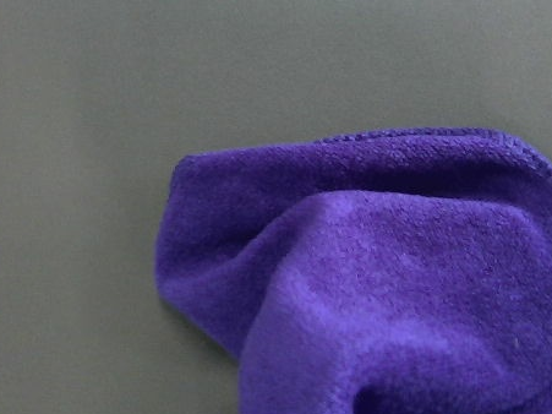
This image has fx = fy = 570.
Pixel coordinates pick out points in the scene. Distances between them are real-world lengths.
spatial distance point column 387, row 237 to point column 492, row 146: 49 millimeters
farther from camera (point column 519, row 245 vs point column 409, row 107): point column 409, row 107
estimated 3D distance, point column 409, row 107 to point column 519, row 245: 59 millimeters
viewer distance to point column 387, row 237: 158 millimeters
